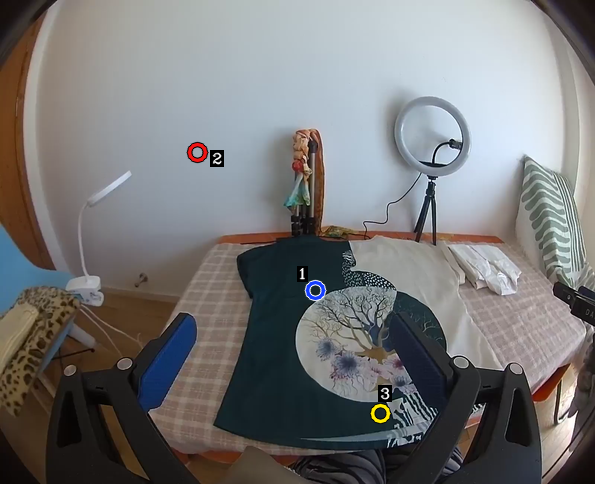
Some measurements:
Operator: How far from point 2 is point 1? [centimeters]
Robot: around 53 cm
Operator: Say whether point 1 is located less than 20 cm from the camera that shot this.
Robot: no
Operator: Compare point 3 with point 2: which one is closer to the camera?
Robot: point 3
